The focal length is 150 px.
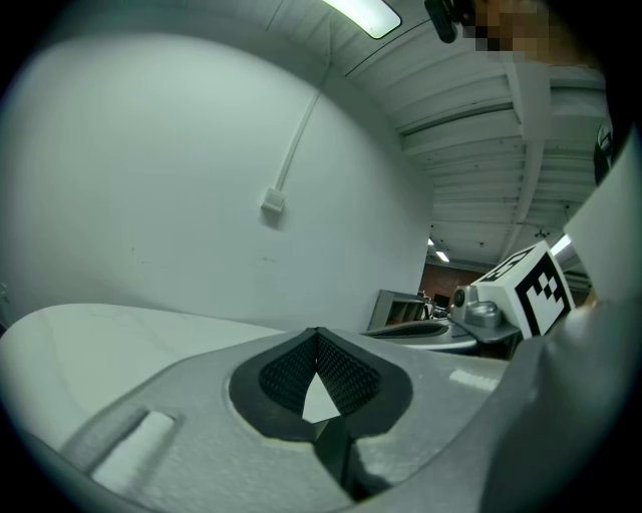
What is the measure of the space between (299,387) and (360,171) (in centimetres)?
115.1

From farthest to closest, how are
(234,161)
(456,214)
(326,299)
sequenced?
(456,214) → (326,299) → (234,161)

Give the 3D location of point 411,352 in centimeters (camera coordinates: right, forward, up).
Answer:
(4.6, 6.2, -4.9)

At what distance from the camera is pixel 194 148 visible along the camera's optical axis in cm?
44.7

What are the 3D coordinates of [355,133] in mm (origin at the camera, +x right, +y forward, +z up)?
(257, 909, 878)

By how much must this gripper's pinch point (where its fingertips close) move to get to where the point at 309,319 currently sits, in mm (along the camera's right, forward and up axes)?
(-71, 753, -332)

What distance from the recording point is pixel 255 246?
658 mm

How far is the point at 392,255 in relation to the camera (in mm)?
1290

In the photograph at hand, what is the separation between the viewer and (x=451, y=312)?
0.116 m

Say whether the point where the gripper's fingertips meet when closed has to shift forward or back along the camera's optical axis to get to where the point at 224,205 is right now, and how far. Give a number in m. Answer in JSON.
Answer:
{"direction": "forward", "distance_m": 0.453}

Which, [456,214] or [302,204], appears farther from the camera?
[456,214]

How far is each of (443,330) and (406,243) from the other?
5.044 feet

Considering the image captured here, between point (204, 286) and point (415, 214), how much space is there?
192.9 cm

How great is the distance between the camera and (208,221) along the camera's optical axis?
1.760ft

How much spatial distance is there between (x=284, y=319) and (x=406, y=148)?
189.5 centimetres

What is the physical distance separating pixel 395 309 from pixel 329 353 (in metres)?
1.373

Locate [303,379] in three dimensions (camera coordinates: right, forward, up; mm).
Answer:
(-11, 85, -85)

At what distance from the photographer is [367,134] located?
97.6 cm

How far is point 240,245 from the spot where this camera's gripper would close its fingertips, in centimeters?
63.2

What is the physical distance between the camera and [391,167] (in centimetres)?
118.0

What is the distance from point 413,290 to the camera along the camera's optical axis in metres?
1.671

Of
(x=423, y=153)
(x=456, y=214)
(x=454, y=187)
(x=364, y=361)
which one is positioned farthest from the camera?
(x=456, y=214)

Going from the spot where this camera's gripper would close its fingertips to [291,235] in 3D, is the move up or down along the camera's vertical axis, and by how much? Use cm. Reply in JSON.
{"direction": "up", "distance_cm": 14.8}

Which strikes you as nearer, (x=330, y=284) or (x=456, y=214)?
(x=330, y=284)

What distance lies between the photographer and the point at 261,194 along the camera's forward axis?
642 mm

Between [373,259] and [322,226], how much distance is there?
529 mm

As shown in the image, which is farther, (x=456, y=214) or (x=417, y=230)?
(x=456, y=214)
